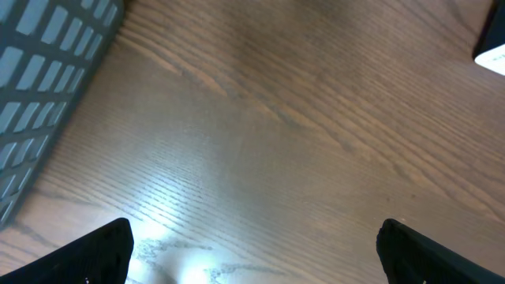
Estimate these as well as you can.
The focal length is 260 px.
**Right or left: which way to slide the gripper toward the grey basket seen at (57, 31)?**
left

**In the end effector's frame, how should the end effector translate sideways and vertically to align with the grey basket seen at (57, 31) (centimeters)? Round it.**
14 centimeters to the left, 6 centimeters up

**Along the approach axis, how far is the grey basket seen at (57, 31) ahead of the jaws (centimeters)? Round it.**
13 centimeters

